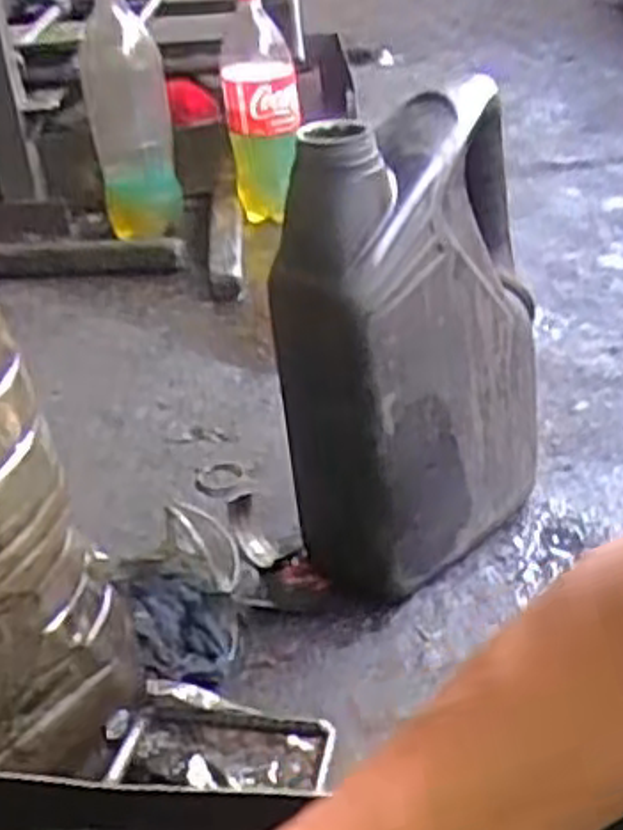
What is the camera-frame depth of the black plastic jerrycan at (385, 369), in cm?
75.8
